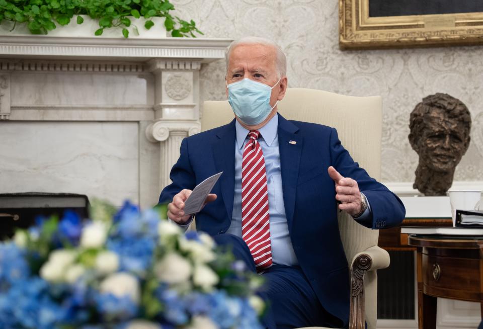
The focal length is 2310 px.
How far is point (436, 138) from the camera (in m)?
6.77
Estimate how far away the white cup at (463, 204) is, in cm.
645.6
